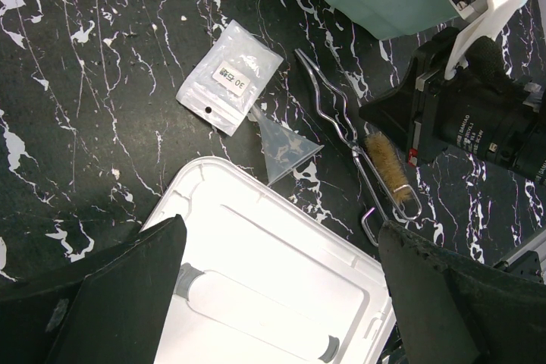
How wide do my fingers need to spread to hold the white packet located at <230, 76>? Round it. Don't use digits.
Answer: six centimetres
